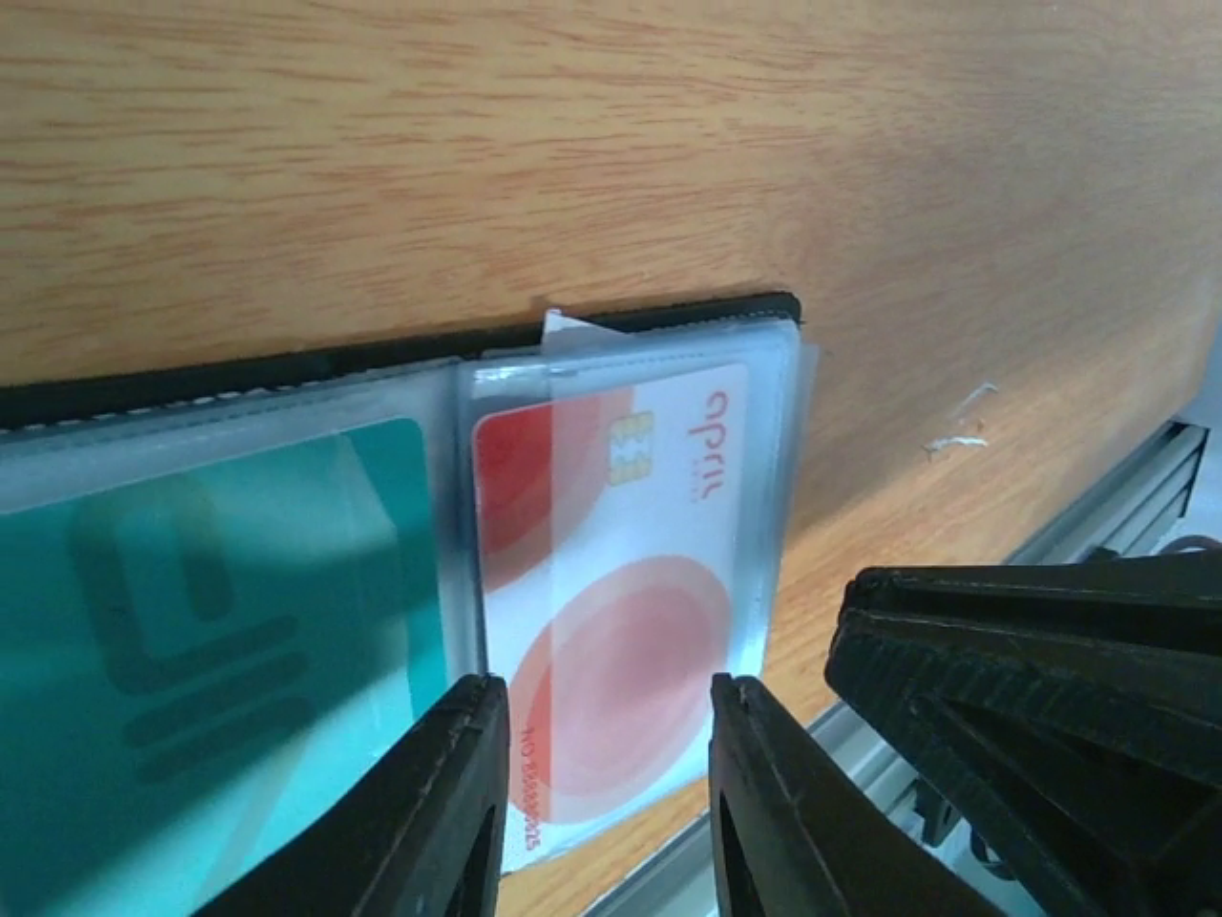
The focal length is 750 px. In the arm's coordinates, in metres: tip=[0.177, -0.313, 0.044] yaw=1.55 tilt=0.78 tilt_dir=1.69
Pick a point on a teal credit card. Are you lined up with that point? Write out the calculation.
Teal credit card: at (222, 629)
Going straight down, the gripper lands at: (493, 635)
Gap right in the picture ~ -0.035 m
Gap up in the picture ~ 0.016 m
Picture right, in the arm's axes = (cos(yaw), sin(yaw)) = (cos(1.55), sin(1.55)) = (0.021, 1.000)
Picture up, in the arm's axes = (-sin(yaw), cos(yaw)) = (-1.000, 0.021)
Move = gap right * picture right + gap up * picture up = -0.035 * (0.021, 1.000) + 0.016 * (-1.000, 0.021) = (-0.017, -0.035) m
Target = tip + move = (0.177, -0.313) + (-0.017, -0.035) = (0.160, -0.348) m
Length of the move = sqrt((-0.017)**2 + (-0.035)**2) = 0.039 m
Lined up (within 0.02 m)? 0.039 >= 0.02, so no
